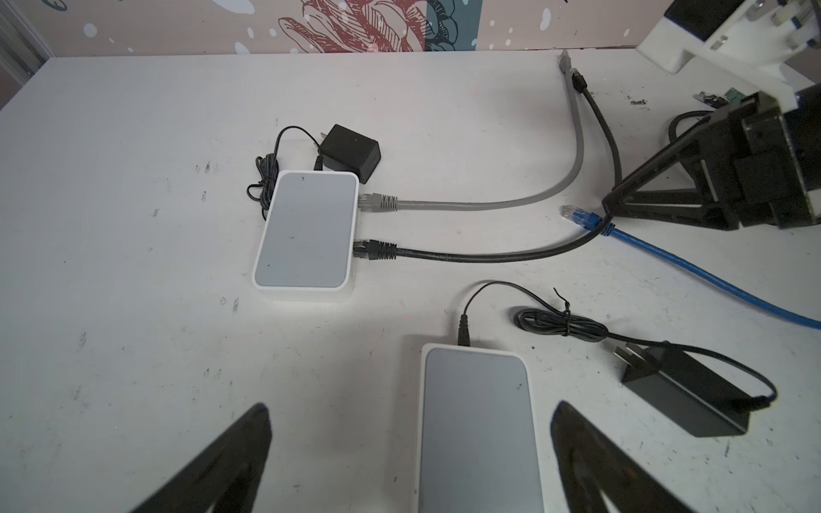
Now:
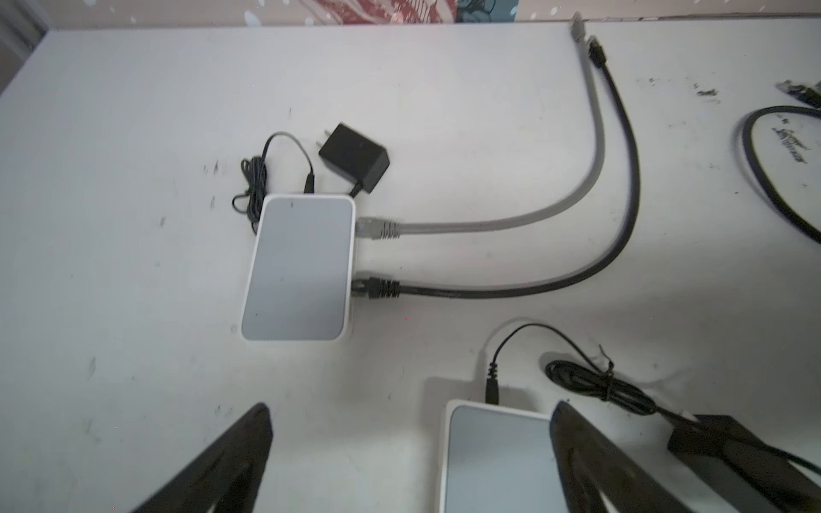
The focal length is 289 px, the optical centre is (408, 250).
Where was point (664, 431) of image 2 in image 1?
[618, 367]
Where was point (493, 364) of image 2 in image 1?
[464, 316]
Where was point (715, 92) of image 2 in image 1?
[644, 102]
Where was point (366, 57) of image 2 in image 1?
[346, 77]
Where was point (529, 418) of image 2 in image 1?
[496, 355]
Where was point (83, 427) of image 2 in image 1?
[78, 394]
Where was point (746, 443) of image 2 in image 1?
[678, 357]
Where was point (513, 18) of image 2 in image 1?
[474, 48]
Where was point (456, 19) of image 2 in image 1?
[424, 49]
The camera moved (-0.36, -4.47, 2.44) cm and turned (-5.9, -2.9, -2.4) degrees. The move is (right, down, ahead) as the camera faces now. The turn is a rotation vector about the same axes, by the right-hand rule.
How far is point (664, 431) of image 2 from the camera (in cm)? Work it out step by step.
In image 1: (618, 367)
Lens distortion: small, but non-square pixels can throw off triangulation
Estimated depth ≈ 18.6 cm
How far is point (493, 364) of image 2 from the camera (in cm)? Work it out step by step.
In image 1: (464, 316)
Lens distortion: small
With the camera's turn undone = (464, 316) rotated by (5.9, 2.9, 2.4) degrees = (476, 288)
Parallax in y = 288 − 364 = -76 px
Pixels from centre = 288 − 250 = 38 px
Depth = (focal length × move down − pixels from centre × move ahead) / parallax = (289 × (-4.47) − 38 × 2.44) / (-76) = (-1291.83 − 92.72) / (-76) = -1384.55 / (-76) = 18.2 cm
